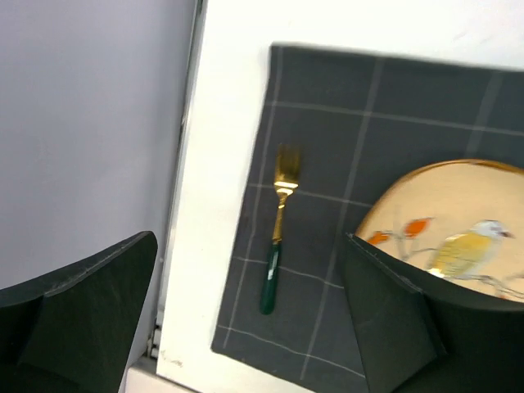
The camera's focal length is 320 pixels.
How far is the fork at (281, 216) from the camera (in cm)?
35.7
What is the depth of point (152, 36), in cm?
34.4
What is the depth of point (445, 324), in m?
0.065
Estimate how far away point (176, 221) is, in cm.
39.9
